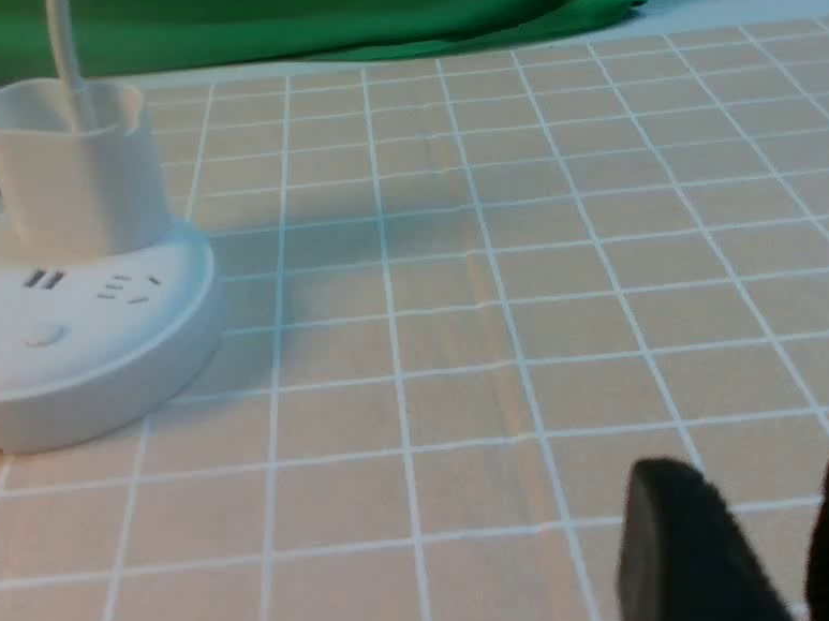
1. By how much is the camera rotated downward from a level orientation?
38°
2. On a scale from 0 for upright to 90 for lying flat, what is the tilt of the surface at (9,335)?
88°
